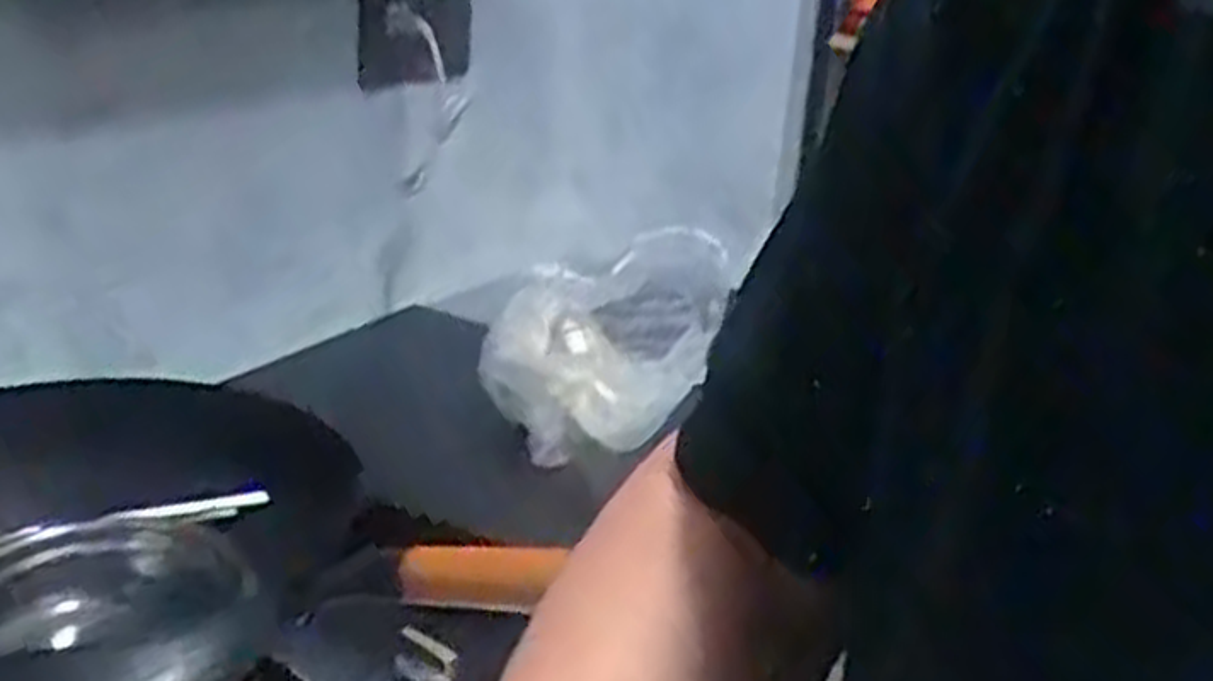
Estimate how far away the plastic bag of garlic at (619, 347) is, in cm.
96.0
